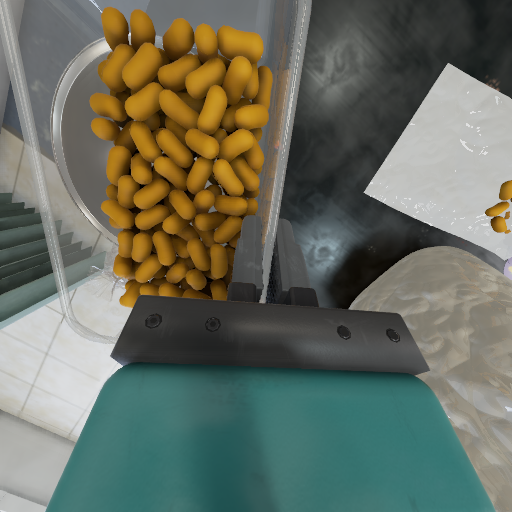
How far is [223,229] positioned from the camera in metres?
0.132

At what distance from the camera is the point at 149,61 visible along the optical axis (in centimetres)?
10.4

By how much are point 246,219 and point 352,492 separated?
103 mm

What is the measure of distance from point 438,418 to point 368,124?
300 mm

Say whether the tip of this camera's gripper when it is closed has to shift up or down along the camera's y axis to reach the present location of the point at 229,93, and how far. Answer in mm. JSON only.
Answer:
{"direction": "up", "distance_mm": 82}

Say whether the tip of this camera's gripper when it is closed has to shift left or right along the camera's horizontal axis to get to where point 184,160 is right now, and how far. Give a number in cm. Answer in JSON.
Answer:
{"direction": "left", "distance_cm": 4.9}

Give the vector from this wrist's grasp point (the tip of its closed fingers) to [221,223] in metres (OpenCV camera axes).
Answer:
(-0.029, -0.012, 0.008)

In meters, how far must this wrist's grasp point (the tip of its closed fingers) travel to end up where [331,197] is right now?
0.196

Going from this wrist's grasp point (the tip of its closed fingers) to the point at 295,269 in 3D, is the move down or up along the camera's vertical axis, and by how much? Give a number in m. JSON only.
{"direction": "down", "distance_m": 0.017}

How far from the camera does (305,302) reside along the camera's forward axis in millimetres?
77

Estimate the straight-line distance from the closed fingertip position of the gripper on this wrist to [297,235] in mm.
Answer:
184

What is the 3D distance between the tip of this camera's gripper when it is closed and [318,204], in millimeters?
188

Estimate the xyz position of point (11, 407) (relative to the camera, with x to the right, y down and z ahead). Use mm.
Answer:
(-1424, 882, 1134)

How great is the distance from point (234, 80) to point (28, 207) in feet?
3.185

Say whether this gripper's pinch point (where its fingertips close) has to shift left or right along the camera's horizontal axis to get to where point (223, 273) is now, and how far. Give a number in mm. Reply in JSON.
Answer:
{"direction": "left", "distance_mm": 28}

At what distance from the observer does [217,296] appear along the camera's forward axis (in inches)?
5.81

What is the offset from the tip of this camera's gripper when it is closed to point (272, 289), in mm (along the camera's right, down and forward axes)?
(4, 28, -29)

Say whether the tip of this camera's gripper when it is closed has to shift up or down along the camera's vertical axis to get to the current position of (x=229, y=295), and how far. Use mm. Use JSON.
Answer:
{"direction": "down", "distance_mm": 26}

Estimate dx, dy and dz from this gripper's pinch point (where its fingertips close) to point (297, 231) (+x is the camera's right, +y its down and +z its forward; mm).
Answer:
(60, -27, 170)

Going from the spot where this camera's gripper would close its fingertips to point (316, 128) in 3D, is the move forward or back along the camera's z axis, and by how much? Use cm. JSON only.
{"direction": "forward", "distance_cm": 12.0}
